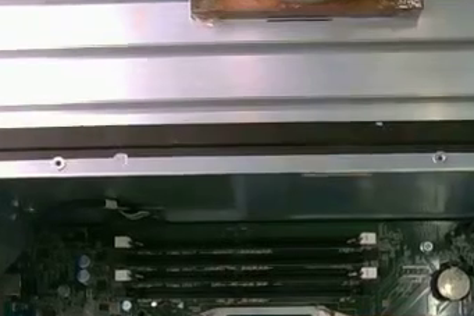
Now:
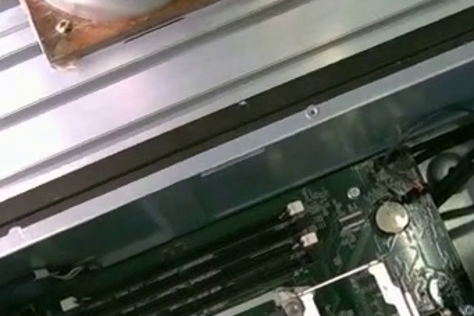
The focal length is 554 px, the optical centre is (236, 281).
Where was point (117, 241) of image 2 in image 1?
[191, 203]
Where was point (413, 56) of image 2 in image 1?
out of view
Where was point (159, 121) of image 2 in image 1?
[270, 107]
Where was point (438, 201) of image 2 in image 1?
out of view
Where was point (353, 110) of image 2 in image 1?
out of view
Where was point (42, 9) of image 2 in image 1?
out of view
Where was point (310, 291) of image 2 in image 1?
out of view
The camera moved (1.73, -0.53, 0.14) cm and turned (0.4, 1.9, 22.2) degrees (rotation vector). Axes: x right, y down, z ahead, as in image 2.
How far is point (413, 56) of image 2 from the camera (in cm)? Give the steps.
In image 1: out of view, so can't triangulate
Estimated depth ≈ 19.8 cm
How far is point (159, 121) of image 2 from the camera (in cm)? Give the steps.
In image 1: (270, 107)
Lens distortion: small
Without the rotation = (270, 107) rotated by (-0.4, -1.9, -22.2) degrees = (185, 115)
Disparity in x = 185 − 159 = 26 px
Pixels from centre = 185 − 236 = -51 px
Depth = (focal length × move right − pixels from centre × move ahead) ÷ disparity = (554 × 1.73 − (-51) × 0.14) ÷ 26 = (958.42 − (-7.14)) ÷ 26 = 965.56 ÷ 26 = 37.1 cm
